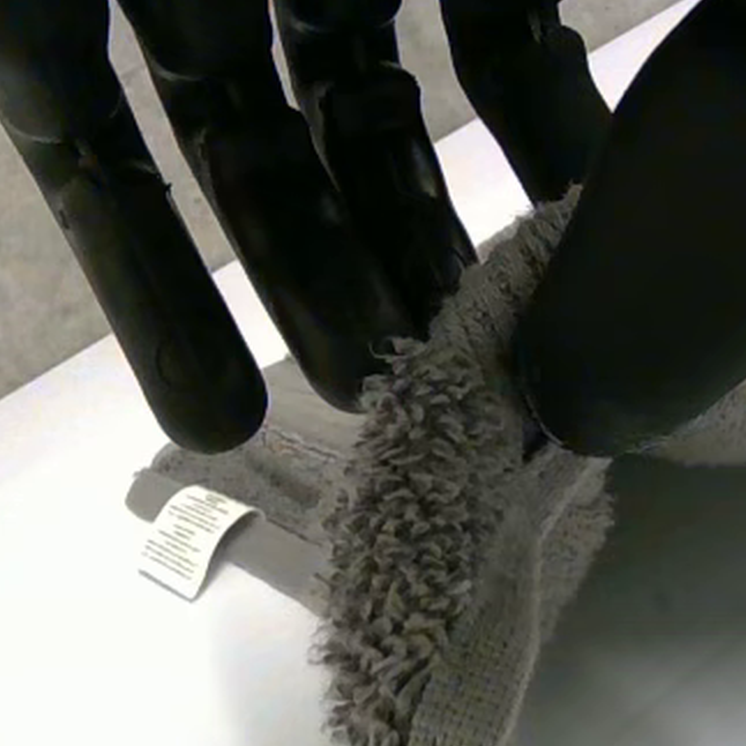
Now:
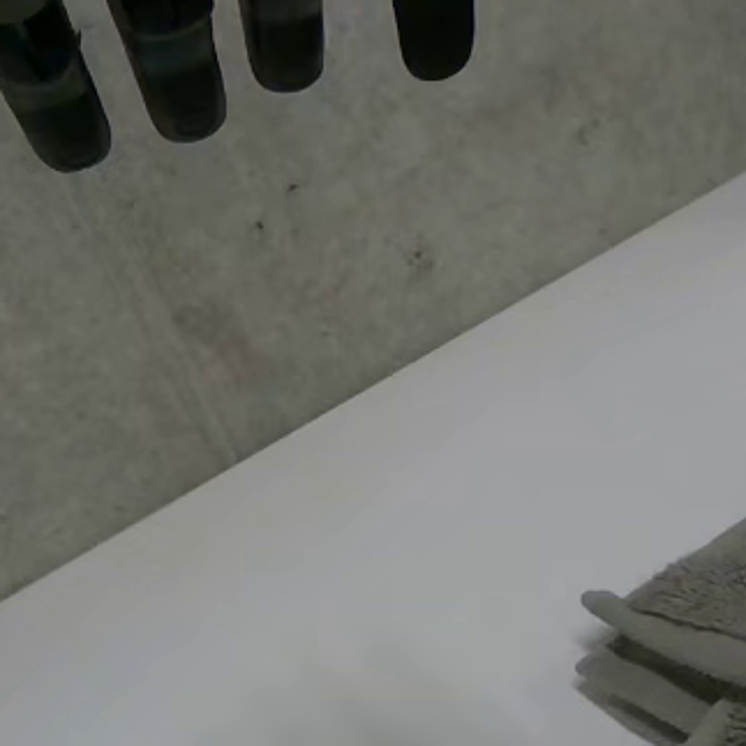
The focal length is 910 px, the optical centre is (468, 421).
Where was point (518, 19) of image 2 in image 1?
out of view
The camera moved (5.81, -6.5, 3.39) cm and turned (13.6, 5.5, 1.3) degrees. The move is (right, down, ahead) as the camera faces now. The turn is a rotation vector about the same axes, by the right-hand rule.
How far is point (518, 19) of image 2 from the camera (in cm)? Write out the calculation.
Match in image 1: out of view, so can't triangulate
Depth by eye ≈ 77.6 cm
